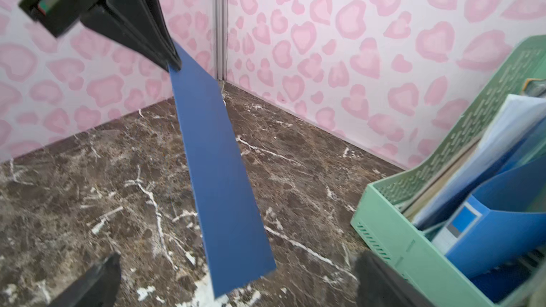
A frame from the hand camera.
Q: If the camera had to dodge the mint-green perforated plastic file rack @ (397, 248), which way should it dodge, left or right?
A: Left.
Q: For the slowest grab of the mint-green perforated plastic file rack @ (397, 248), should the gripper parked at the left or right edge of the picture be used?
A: Left.
